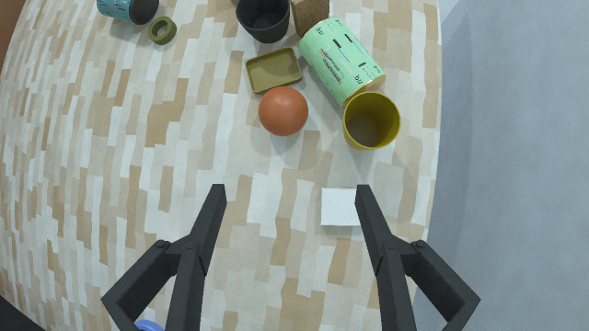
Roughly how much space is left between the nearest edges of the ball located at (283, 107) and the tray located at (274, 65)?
0.6 inches
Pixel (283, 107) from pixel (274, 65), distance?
4.2 inches
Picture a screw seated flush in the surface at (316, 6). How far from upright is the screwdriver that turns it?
90°
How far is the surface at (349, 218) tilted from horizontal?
0°
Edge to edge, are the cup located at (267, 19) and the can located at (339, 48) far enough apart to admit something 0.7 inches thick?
yep
